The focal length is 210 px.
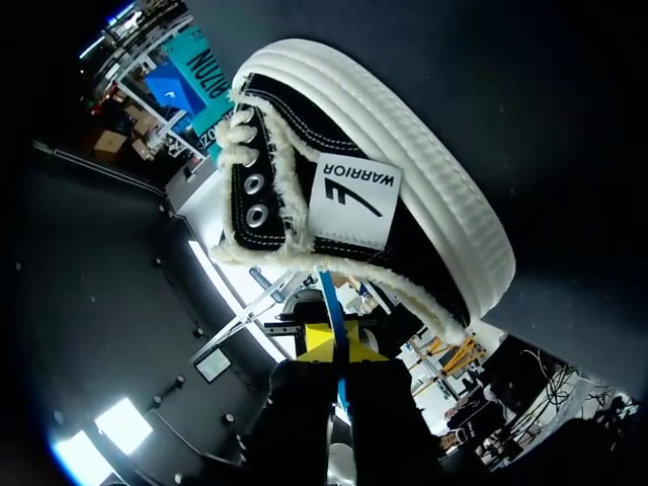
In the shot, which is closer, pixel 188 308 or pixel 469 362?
pixel 469 362

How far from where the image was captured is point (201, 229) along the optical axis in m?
3.167

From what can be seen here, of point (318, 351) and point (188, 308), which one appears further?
point (188, 308)

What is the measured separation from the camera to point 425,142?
7.9 cm

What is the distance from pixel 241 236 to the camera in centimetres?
9.0

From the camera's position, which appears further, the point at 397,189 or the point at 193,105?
the point at 193,105

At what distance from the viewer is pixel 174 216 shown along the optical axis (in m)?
3.030

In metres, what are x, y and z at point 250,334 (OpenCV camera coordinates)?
(-1.404, 1.234, 3.088)

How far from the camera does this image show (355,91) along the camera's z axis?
78mm

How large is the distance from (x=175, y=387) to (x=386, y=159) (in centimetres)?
328.7

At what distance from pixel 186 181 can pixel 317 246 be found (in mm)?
4192

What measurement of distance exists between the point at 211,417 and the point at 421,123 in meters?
3.518

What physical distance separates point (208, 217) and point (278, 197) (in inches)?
151.18

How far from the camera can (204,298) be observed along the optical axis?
3.099m

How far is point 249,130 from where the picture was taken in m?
0.101

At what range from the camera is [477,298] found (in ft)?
0.276

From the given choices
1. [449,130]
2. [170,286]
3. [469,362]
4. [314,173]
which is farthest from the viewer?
[170,286]

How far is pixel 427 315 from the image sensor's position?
96 millimetres

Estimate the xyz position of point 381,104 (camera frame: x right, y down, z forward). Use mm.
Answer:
(20, -71, 79)

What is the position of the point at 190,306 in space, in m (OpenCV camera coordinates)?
(-2.590, 0.847, 3.048)

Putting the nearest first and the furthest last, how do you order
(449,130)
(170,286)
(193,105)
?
(449,130) → (193,105) → (170,286)

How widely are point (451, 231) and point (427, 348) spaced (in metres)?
3.278

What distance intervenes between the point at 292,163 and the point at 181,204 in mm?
4147
